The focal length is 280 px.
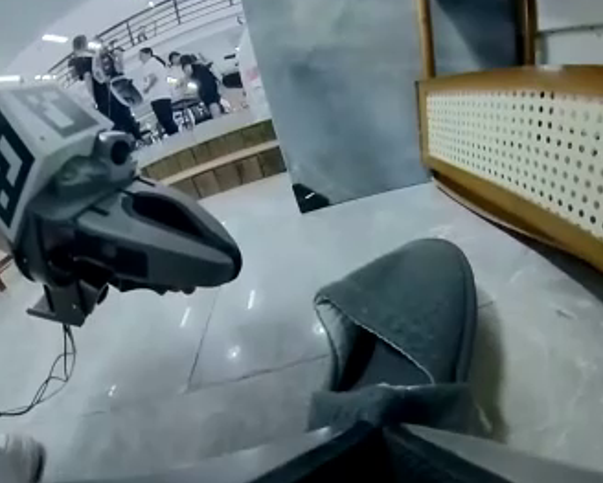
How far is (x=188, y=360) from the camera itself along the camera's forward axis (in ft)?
0.926

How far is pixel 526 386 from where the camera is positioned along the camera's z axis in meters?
0.129

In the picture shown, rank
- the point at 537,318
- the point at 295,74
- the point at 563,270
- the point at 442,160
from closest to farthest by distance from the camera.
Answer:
the point at 537,318, the point at 563,270, the point at 442,160, the point at 295,74

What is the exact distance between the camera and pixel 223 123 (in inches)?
59.63

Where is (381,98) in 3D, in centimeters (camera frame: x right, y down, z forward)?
(13.2, -26.6, 47.2)

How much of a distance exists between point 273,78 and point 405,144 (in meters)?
0.268

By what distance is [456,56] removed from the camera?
16.74 inches

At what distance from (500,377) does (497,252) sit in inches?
6.85

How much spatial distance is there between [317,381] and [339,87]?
1.541 feet

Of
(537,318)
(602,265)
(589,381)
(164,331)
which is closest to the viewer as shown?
(589,381)

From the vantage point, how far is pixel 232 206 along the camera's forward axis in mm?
836

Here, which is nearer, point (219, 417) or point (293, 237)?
point (219, 417)

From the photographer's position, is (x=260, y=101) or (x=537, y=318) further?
(x=260, y=101)

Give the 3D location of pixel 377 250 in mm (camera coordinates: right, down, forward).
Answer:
(99, 11, 355)

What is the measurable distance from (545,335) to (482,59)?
53.5 centimetres

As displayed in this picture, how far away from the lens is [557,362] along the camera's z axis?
130 millimetres

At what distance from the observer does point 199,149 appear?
4.387ft

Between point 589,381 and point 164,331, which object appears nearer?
point 589,381

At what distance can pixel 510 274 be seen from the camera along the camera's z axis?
0.228 meters

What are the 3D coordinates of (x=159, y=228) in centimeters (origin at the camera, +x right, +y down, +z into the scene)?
(-9.1, -1.0, 17.7)

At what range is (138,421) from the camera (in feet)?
0.748

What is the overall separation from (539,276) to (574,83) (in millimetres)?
184

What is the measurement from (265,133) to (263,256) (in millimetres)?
1010
